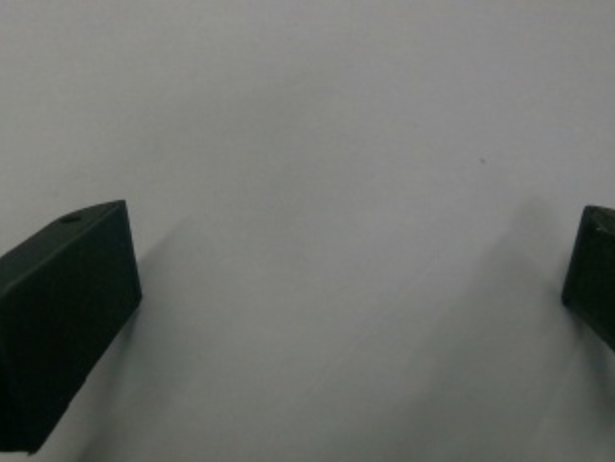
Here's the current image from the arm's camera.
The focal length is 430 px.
Check which of point (156, 53) and point (122, 257) is farther from the camera.
point (156, 53)
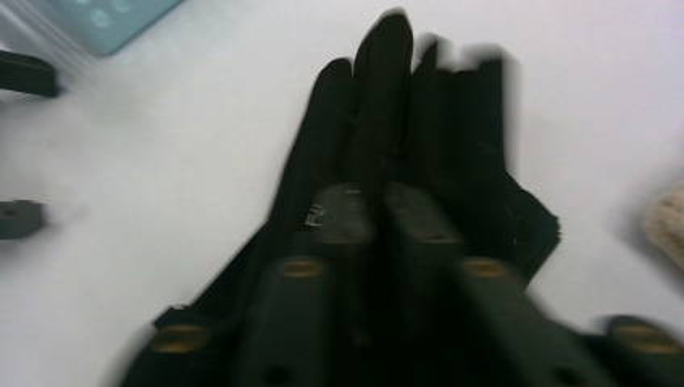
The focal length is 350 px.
Check which of point (300, 274) and point (58, 187) is farther from the camera.
point (58, 187)
